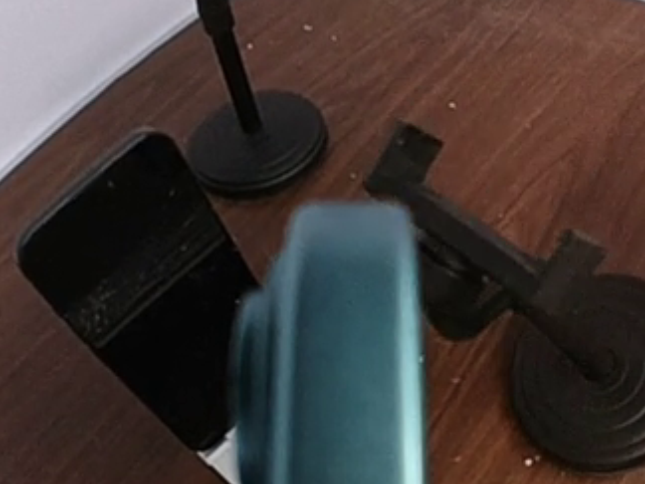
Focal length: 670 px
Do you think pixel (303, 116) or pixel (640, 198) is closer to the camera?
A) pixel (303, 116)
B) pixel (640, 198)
B
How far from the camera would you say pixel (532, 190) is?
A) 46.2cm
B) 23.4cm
A
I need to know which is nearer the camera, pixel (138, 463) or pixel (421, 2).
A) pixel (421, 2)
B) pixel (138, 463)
B
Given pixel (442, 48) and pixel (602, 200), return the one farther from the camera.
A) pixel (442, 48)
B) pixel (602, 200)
A
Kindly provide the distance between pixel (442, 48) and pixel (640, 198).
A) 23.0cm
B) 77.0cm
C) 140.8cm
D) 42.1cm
A
